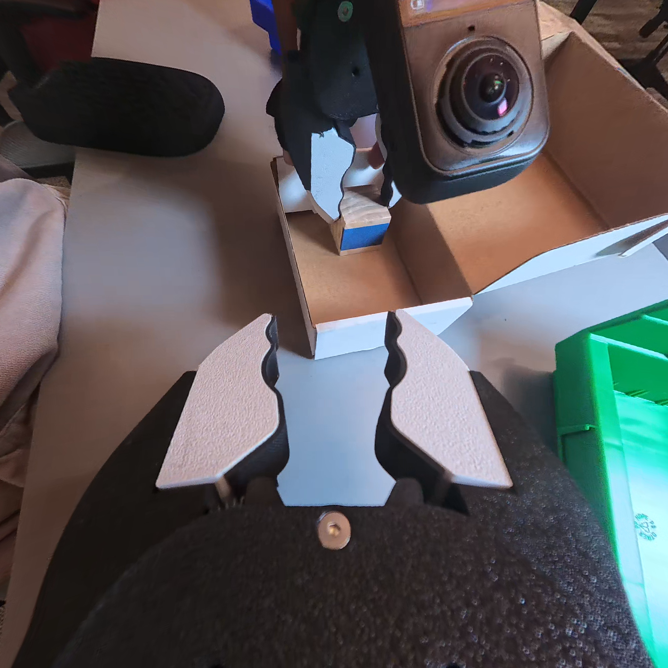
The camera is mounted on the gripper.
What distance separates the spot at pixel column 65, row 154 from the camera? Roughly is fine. The spot at pixel column 65, row 154 sits 34 cm from the camera.
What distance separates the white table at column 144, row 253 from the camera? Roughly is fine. The white table at column 144, row 253 sits 24 cm from the camera.
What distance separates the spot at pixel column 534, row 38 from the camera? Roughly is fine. The spot at pixel column 534, row 38 sits 7 cm from the camera.
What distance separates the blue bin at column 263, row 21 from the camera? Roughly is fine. The blue bin at column 263, row 21 sits 34 cm from the camera.
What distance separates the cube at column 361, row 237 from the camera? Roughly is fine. The cube at column 361, row 237 sits 24 cm from the camera.
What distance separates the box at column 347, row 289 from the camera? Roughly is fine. The box at column 347, row 289 sits 24 cm from the camera.
